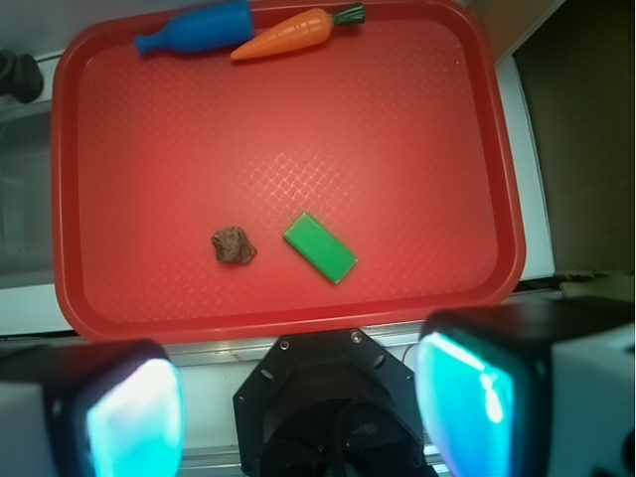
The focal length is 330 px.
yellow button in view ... No.
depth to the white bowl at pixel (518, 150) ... No white bowl in view.
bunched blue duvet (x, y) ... Not visible.
Distance (the point at (251, 23), the bottle at pixel (197, 28)) ... 5.1 centimetres.
distance from the point at (329, 139) to the point at (32, 99) ... 30.8 centimetres.
estimated depth of the point at (253, 147) ... 30.7 centimetres.
